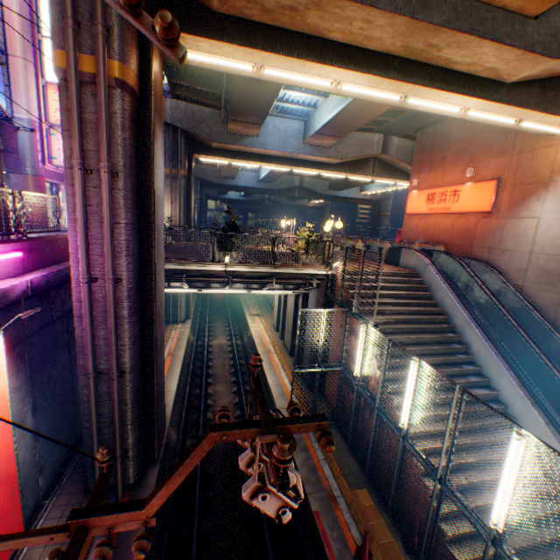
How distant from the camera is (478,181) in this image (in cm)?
1488

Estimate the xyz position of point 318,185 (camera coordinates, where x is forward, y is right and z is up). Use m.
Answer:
(43.44, 5.90, 14.59)

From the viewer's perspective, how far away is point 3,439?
508cm

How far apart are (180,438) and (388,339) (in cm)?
933

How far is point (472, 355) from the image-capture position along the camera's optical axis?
10234mm

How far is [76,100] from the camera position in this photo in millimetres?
5871

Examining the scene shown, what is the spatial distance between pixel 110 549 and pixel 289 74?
1055 centimetres

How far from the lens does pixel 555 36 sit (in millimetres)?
7742

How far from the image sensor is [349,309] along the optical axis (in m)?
10.7

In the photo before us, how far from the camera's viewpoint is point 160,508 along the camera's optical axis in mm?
8586

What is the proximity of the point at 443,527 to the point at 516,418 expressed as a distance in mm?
4713

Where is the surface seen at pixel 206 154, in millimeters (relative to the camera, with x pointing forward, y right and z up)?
(20359, -5376, 9130)

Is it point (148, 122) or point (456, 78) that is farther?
point (456, 78)

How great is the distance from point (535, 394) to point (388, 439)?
19.6 ft

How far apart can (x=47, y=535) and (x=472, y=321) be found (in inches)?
487

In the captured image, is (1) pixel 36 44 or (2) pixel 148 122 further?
(1) pixel 36 44

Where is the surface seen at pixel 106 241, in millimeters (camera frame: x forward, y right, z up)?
(6539, -4056, 889)

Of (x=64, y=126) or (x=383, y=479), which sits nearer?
(x=64, y=126)

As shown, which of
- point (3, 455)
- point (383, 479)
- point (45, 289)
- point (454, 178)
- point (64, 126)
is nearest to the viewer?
point (3, 455)

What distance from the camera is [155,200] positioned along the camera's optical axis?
25.0 ft

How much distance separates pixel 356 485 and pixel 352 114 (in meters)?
16.3

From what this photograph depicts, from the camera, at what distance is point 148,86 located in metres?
7.06

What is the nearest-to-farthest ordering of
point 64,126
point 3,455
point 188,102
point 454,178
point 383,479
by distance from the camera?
point 3,455 → point 64,126 → point 383,479 → point 454,178 → point 188,102
